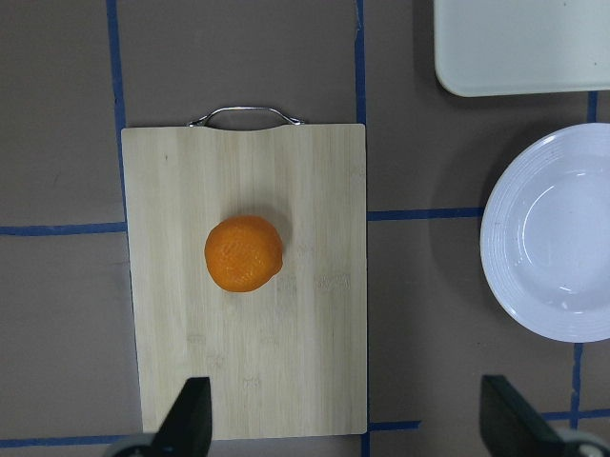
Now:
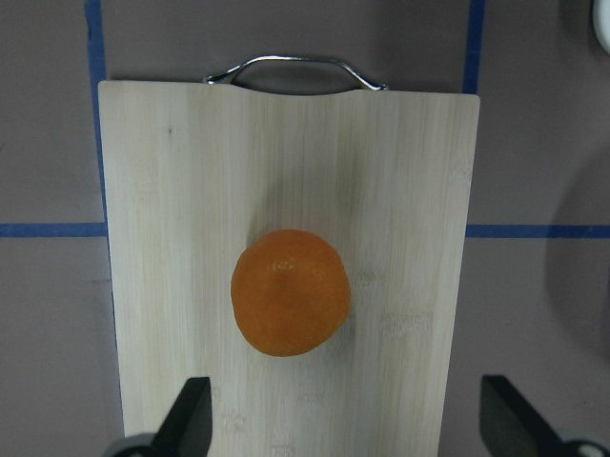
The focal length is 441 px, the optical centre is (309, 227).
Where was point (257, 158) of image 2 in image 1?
[223, 171]
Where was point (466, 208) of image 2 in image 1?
[365, 198]
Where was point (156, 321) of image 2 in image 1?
[160, 286]
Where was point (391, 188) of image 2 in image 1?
[312, 187]
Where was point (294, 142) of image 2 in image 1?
[246, 160]
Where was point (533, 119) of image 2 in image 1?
[403, 137]
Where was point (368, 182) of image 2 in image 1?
[296, 183]
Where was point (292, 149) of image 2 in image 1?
[244, 164]
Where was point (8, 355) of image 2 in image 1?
[58, 318]
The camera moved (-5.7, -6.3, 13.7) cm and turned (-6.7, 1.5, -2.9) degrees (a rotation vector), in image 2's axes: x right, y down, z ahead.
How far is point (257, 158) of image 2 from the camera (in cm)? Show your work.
Match in image 1: (223, 171)
Lens distortion: small
Corrected for the turn = (223, 171) rotated by (6.7, -1.5, 2.9) degrees = (213, 112)
Shift in y = 112 - 158 = -46 px
Pixels from centre = 112 - 227 = -115 px
Depth = (focal length × move down - pixels from centre × move ahead) / shift = (441 × (-6.3) - (-115) × 13.7) / (-46) = (-2778.3 - (-1575.5)) / (-46) = -1202.8 / (-46) = 26.1 cm
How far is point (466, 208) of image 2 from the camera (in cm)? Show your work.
Match in image 1: (365, 198)
Lens distortion: small
Corrected for the turn = (365, 198) rotated by (6.7, -1.5, 2.9) degrees = (357, 148)
Shift in x = 357 - 466 = -109 px
Pixels from centre = 357 - 309 = 48 px
Depth = (focal length × move right - pixels from centre × move ahead) / shift = (441 × (-5.7) - 48 × 13.7) / (-109) = (-2513.7 - 657.6) / (-109) = -3171.3 / (-109) = 29.1 cm
